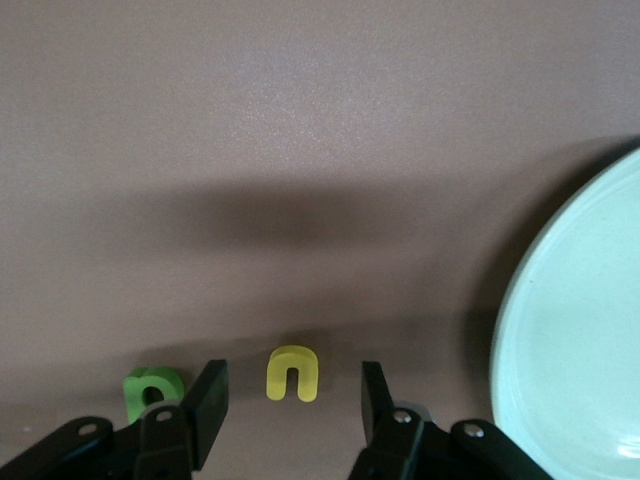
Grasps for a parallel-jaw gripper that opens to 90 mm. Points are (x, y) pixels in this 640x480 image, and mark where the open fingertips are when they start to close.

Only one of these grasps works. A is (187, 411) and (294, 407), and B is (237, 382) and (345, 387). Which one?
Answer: B

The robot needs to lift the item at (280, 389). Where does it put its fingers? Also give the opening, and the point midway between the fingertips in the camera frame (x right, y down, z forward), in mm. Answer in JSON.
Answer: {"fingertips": [[244, 368], [339, 372]], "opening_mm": 45, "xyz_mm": [-14, 61, 181]}

